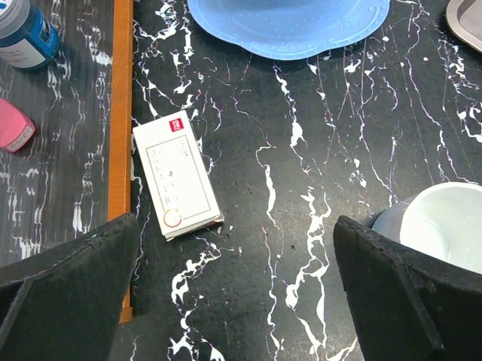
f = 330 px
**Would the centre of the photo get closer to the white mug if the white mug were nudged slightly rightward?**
no

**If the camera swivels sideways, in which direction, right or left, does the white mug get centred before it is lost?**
right

